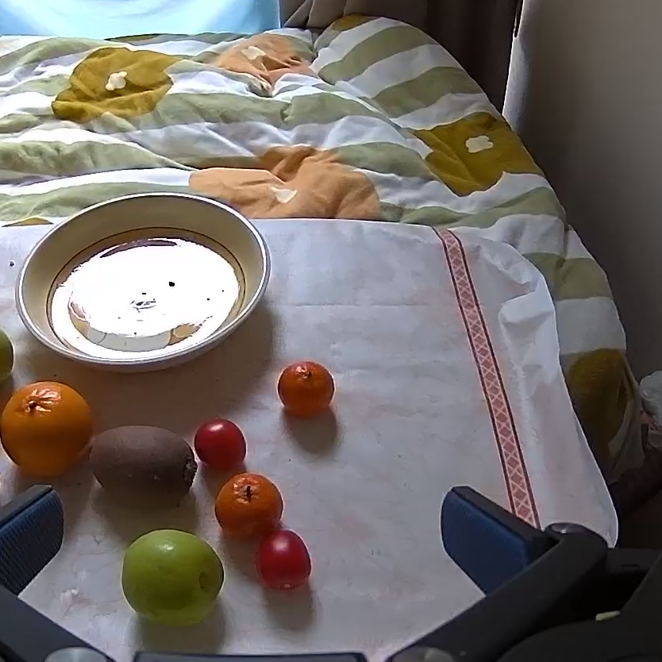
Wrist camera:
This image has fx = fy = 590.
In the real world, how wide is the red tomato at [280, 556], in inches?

1.2 inches

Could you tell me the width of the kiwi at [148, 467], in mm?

65 millimetres

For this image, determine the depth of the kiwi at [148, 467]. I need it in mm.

335 millimetres

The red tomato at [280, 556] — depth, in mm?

307 millimetres

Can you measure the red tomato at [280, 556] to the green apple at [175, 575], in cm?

6.0 centimetres

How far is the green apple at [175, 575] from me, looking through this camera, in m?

0.281 metres

